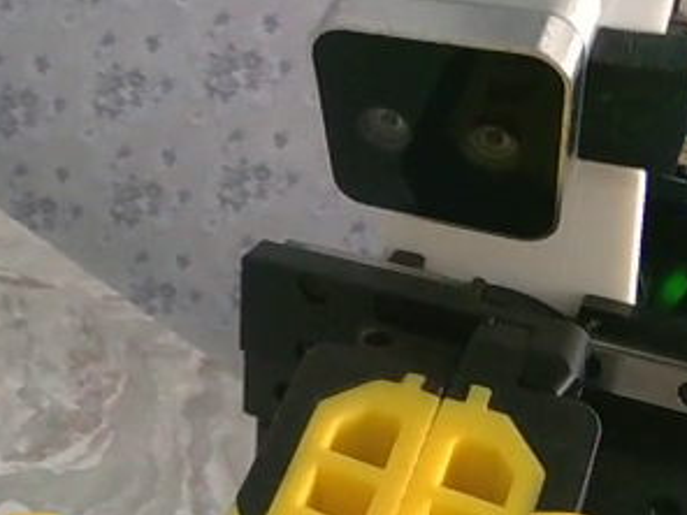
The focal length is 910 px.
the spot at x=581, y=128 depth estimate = 151 millimetres
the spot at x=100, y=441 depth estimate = 535 millimetres
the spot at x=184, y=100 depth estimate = 662 millimetres
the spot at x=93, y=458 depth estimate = 522 millimetres
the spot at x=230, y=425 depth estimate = 631 millimetres
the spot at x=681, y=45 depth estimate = 140 millimetres
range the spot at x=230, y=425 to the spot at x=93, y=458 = 127 millimetres
